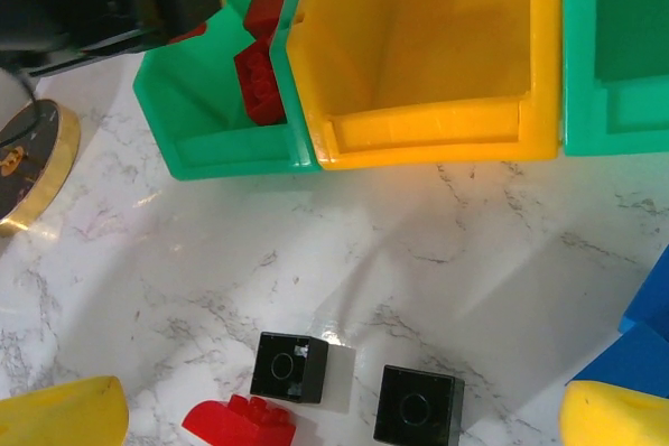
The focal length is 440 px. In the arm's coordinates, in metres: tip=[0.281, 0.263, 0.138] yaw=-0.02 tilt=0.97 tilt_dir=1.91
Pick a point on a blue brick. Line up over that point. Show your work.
Blue brick: pixel (643, 363)
Spot straight below the gripper: (475, 423)
Offset right in the image ≈ 0.064 m
Offset up in the image ≈ 0.014 m
Image right, in the arm's axes = (cos(yaw), sin(yaw)) = (cos(-0.02), sin(-0.02)) = (1.000, -0.020)
Image up, in the arm's axes = (-sin(yaw), cos(yaw)) = (0.020, 1.000)
Move = offset right × image right + offset up × image up = 0.064 × (1.000, -0.020) + 0.014 × (0.020, 1.000) = (0.064, 0.013) m
Goal = tip + move = (0.281, 0.263) + (0.064, 0.013) = (0.345, 0.276) m
Distance to move = √(0.064² + 0.013²) = 0.065 m
Lined up before the move (within 0.02 m)? 0.065 ≥ 0.02, so no
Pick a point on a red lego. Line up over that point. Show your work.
Red lego: pixel (249, 430)
Spot straight below the gripper: (475, 423)
Offset right in the image ≈ -0.098 m
Offset up in the image ≈ -0.002 m
Image right, in the arm's axes = (cos(yaw), sin(yaw)) = (cos(-0.02), sin(-0.02)) = (1.000, -0.020)
Image up, in the arm's axes = (-sin(yaw), cos(yaw)) = (0.020, 1.000)
Move = offset right × image right + offset up × image up = -0.098 × (1.000, -0.020) + (-0.002) × (0.020, 1.000) = (-0.098, 0.000) m
Goal = tip + move = (0.281, 0.263) + (-0.098, 0.000) = (0.183, 0.263) m
Distance to move = √((-0.098)² + 0.000²) = 0.098 m
Lined up before the move (within 0.02 m)? 0.098 ≥ 0.02, so no
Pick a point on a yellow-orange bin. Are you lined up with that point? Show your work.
Yellow-orange bin: pixel (426, 59)
Spot straight below the gripper: (475, 423)
Offset right in the image ≈ 0.000 m
Offset up in the image ≈ 0.205 m
Image right, in the arm's axes = (cos(yaw), sin(yaw)) = (cos(-0.02), sin(-0.02)) = (1.000, -0.020)
Image up, in the arm's axes = (-sin(yaw), cos(yaw)) = (0.020, 1.000)
Move = offset right × image right + offset up × image up = 0.000 × (1.000, -0.020) + 0.205 × (0.020, 1.000) = (0.004, 0.205) m
Goal = tip + move = (0.281, 0.263) + (0.004, 0.205) = (0.285, 0.468) m
Distance to move = √(0.004² + 0.205²) = 0.205 m
Lined up (within 0.02 m)? 0.205 ≥ 0.02, so no
